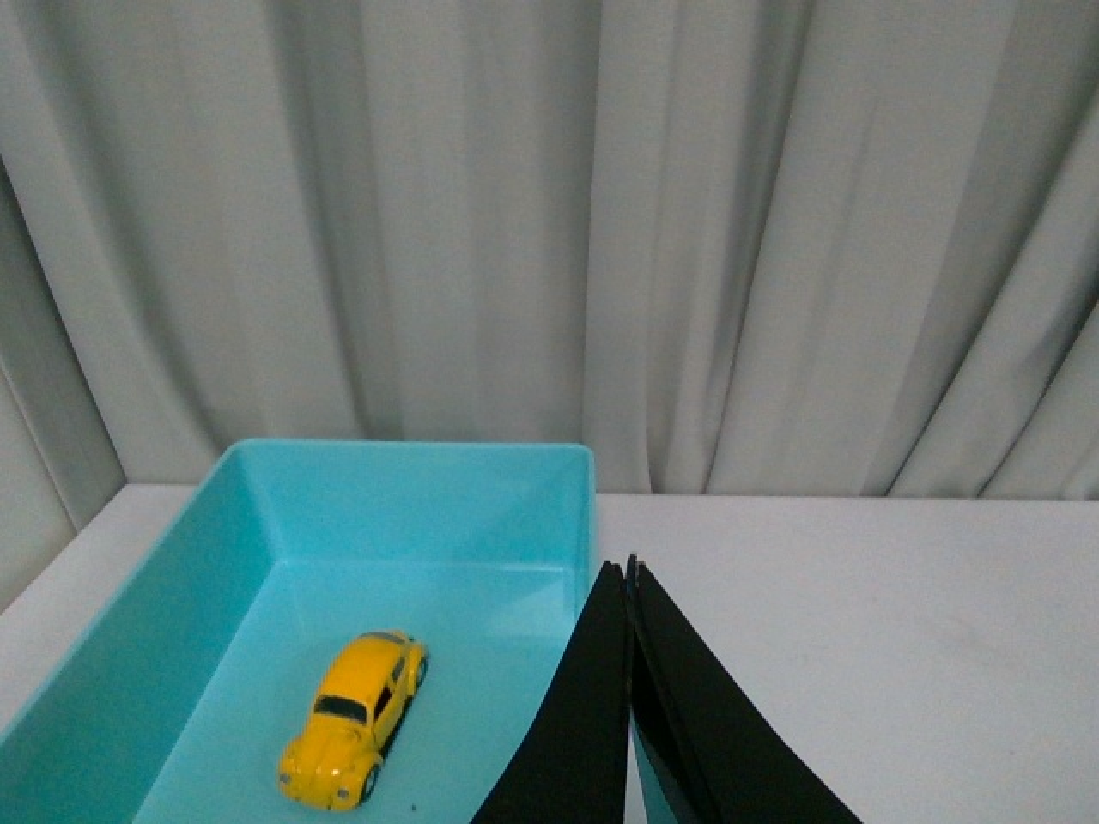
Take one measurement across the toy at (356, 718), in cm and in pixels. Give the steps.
True size ≈ 4.1 cm
Endpoints: (315, 700), (390, 734)
Size in pixels = sqrt((390 - 315)^2 + (734 - 700)^2) = 82 px
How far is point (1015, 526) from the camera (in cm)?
52.3
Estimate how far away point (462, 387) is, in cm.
48.7
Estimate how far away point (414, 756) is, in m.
0.356
